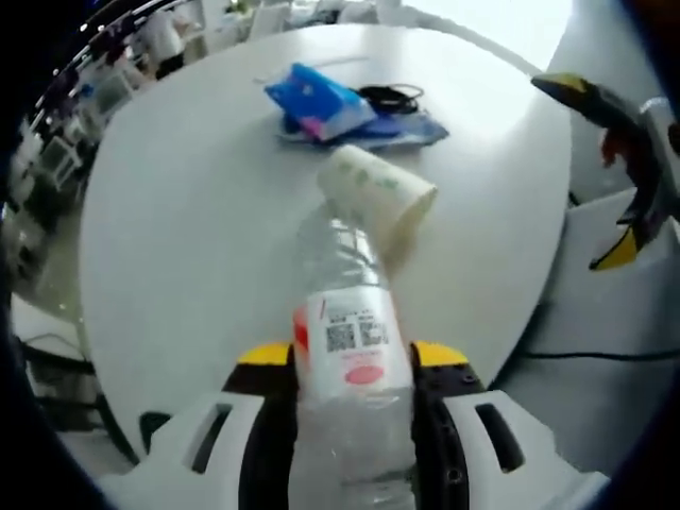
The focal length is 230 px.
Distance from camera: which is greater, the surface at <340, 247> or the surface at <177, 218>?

the surface at <177, 218>

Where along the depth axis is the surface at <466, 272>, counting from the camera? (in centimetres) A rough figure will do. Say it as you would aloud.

nineteen centimetres

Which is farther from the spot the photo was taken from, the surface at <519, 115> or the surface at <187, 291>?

the surface at <519, 115>

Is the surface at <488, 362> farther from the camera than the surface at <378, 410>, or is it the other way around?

the surface at <488, 362>

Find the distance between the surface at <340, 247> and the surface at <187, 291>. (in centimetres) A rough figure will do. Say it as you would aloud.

fifteen centimetres

